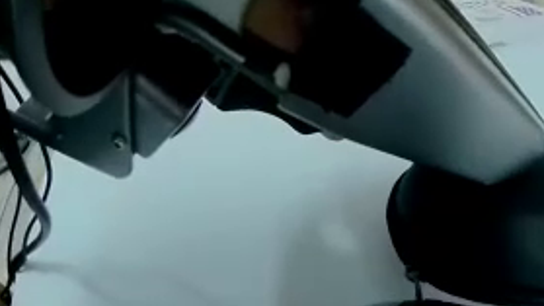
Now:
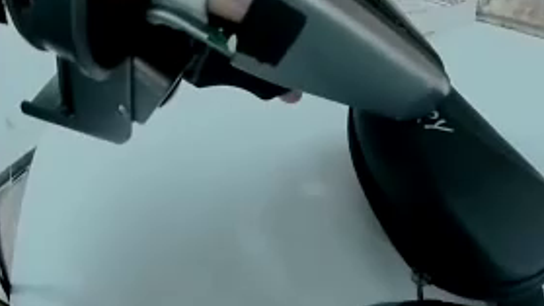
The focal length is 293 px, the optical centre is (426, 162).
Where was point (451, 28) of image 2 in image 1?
[523, 41]
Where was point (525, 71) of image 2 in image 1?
out of view
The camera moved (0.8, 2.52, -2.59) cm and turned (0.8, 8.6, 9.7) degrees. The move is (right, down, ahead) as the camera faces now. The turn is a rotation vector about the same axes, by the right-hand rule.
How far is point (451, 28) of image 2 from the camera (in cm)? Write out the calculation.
In image 1: (523, 41)
Lens distortion: too large to triangulate
Depth ≈ 40.5 cm
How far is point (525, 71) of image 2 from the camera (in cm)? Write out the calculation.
In image 1: out of view, so can't triangulate
Depth ≈ 30.6 cm
